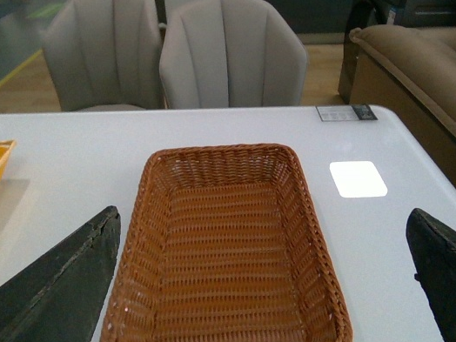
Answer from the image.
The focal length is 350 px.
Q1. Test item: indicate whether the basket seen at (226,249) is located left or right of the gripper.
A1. left

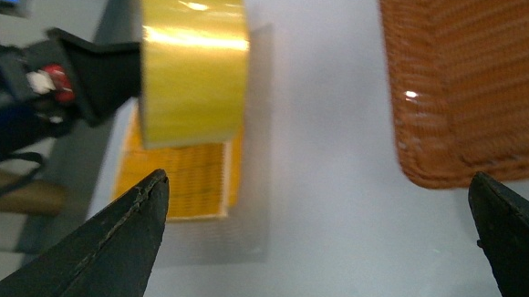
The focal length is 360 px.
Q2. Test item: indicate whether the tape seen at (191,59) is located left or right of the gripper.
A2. left

